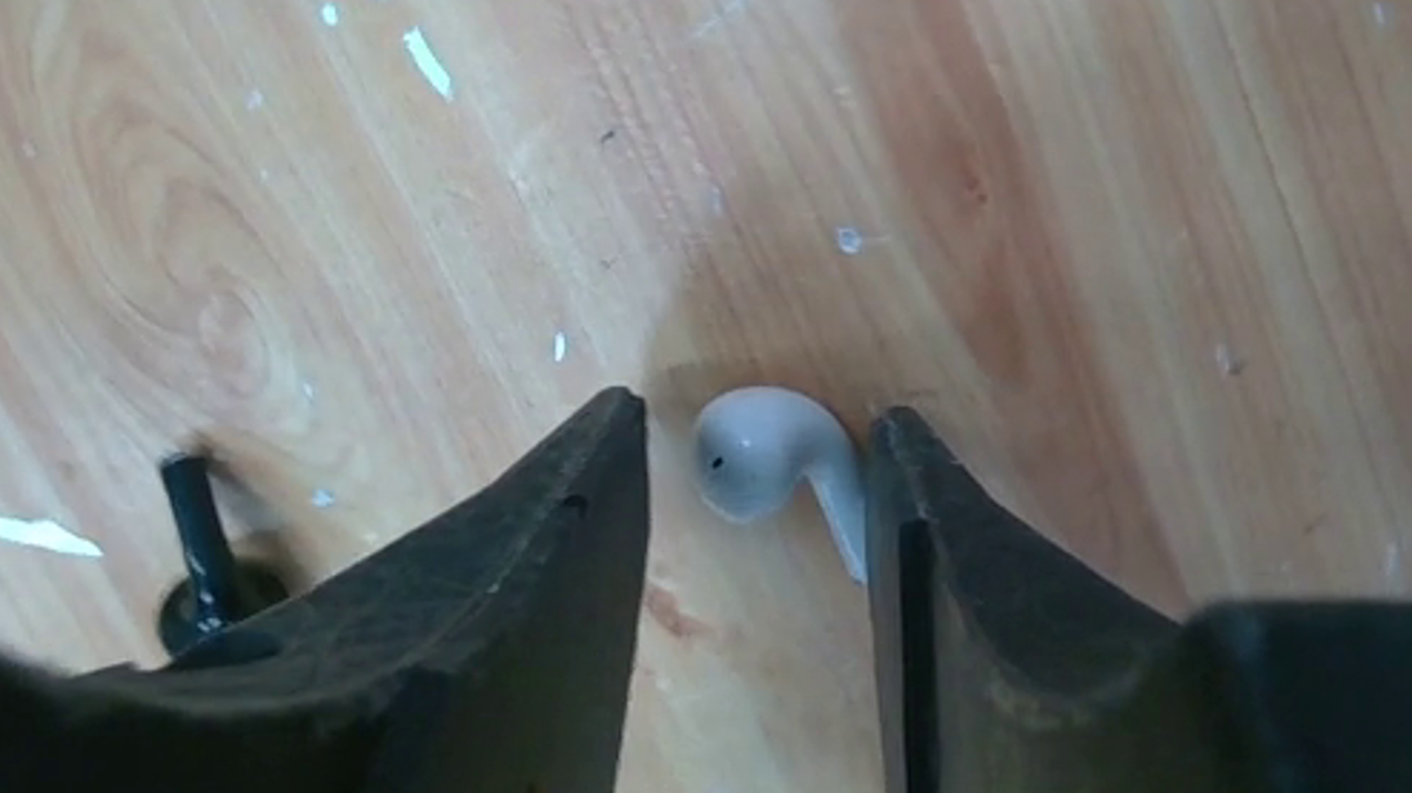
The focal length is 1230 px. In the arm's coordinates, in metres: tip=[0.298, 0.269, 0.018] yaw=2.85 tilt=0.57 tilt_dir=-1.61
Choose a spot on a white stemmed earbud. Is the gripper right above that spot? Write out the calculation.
White stemmed earbud: pixel (769, 436)
Going straight down, the gripper lands at: (755, 419)
Offset right in the picture ≈ 0.002 m
Offset up in the picture ≈ -0.003 m
Picture right, in the arm's axes = (cos(yaw), sin(yaw)) = (cos(2.85), sin(2.85)) = (-0.958, 0.287)
Picture up, in the arm's axes = (-sin(yaw), cos(yaw)) = (-0.287, -0.958)
Move = offset right · picture right + offset up · picture up = 0.002 · (-0.958, 0.287) + (-0.003) · (-0.287, -0.958) = (-0.001, 0.003) m
Goal = tip + move = (0.298, 0.269) + (-0.001, 0.003) = (0.297, 0.272) m
Length of the move = √((-0.001)² + 0.003²) = 0.003 m
Lined up (within 0.02 m)? 0.003 < 0.02, so yes
